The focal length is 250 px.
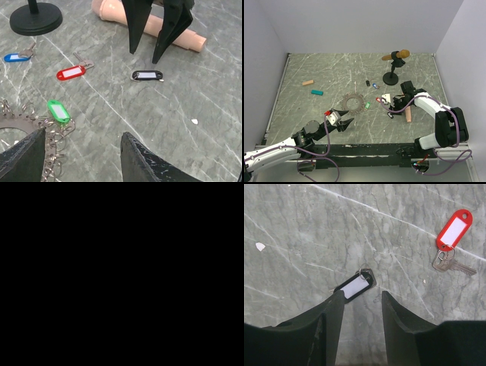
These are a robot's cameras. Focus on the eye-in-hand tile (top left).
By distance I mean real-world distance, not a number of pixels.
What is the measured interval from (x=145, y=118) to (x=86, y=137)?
0.289 feet

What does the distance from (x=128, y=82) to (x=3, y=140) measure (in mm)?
206

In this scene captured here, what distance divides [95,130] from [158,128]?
0.086 meters

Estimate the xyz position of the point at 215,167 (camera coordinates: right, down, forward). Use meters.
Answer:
(0.113, 0.092, 0.314)

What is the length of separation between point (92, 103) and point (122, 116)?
0.166 ft

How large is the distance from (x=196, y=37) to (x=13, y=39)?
1.116ft

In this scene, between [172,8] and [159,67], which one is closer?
[172,8]

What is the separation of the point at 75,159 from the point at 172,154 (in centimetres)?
12.1

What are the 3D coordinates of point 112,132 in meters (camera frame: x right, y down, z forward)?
(-0.012, 0.056, 0.343)

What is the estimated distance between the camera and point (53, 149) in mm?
319

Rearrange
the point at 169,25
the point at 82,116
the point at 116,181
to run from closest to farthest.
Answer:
the point at 116,181
the point at 169,25
the point at 82,116

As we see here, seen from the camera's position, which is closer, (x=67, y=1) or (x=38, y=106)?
(x=38, y=106)

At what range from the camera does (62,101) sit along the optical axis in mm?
377

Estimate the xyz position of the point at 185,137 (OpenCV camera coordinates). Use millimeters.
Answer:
(83, 61, 342)

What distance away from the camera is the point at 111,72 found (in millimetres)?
426

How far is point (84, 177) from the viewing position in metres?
0.296

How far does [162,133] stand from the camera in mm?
345

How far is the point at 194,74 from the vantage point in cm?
43.0

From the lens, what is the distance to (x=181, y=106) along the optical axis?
38.1 cm

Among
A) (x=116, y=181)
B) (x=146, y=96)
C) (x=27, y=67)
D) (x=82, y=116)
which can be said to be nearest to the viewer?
(x=116, y=181)

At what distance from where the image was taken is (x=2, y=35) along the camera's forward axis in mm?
496

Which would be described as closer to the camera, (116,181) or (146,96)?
(116,181)

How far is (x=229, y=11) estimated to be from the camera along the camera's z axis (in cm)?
57.4
